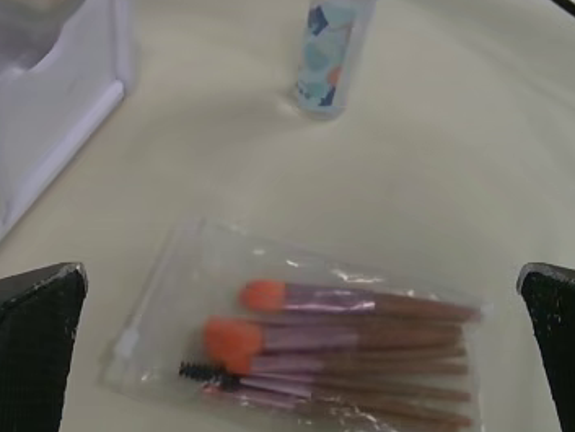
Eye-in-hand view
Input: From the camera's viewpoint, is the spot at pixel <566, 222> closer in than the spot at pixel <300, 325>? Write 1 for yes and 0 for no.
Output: 0
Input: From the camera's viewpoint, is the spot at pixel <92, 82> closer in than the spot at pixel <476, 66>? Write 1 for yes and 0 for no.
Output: 1
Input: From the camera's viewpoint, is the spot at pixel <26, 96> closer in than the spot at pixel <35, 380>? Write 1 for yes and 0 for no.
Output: 0
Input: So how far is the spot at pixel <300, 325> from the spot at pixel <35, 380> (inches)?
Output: 8 inches
